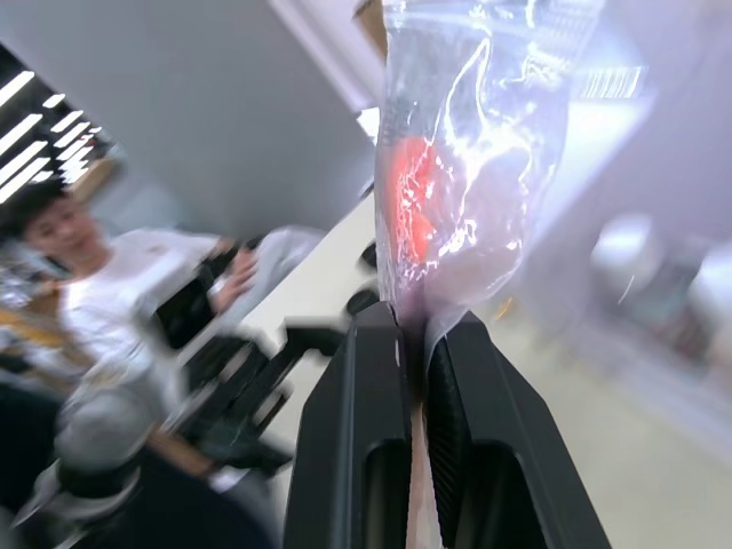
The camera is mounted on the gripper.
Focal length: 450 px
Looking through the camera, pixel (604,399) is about 28.2 centimetres away.
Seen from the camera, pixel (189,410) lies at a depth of 27.5 centimetres.
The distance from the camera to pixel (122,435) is 31.9 centimetres.
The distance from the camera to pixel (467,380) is 6.5 centimetres.
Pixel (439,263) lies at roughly 8.1 centimetres from the camera.
